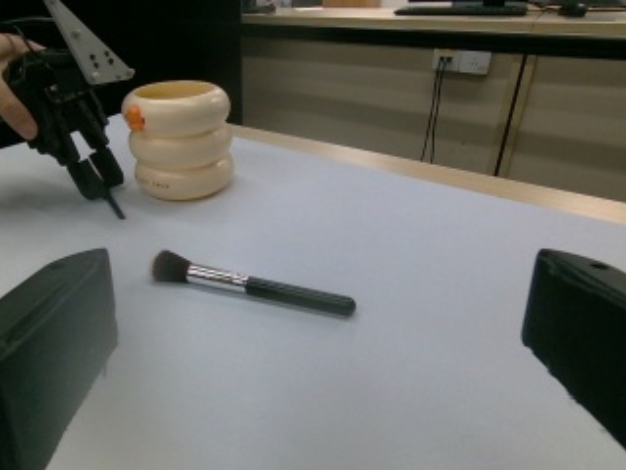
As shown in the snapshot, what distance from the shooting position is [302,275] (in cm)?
31.3

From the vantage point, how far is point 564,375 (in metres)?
0.08

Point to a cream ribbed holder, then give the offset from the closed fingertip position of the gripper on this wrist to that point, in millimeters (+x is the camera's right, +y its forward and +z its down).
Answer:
(178, 141), offset (-122, 265, -91)

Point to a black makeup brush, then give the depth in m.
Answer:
(253, 284), 0.286 m

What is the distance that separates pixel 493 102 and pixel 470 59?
15.9 cm

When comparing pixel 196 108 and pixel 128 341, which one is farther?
pixel 196 108

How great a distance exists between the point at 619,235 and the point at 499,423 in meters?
0.24

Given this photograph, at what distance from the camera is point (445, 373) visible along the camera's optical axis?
23.8 centimetres

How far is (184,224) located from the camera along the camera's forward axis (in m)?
0.37

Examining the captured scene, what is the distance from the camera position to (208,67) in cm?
139.1

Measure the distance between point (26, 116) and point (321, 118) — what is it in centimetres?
141.6

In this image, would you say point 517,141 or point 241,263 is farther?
point 517,141

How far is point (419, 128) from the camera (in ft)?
5.04

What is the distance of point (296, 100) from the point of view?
1.70m

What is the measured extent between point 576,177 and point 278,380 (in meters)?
1.47

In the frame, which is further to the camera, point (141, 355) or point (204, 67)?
point (204, 67)

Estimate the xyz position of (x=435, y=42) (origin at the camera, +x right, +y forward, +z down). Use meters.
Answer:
(0.299, 1.068, -0.475)

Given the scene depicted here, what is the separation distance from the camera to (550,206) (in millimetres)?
454

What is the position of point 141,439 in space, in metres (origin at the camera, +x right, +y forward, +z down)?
(-0.082, 0.197, 0.098)
